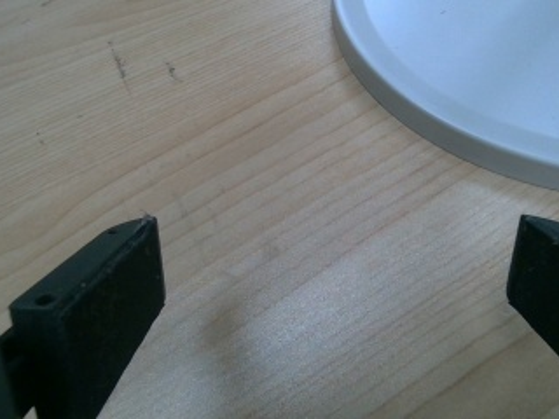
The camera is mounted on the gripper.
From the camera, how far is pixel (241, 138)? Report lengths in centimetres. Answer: 15.3 cm
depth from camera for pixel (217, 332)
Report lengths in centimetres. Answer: 12.0 cm
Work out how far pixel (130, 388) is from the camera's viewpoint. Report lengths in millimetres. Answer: 116 mm
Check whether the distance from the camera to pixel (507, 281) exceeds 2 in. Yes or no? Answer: Yes
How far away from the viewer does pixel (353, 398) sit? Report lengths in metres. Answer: 0.106 m
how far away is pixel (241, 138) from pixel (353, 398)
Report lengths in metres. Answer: 0.101 m
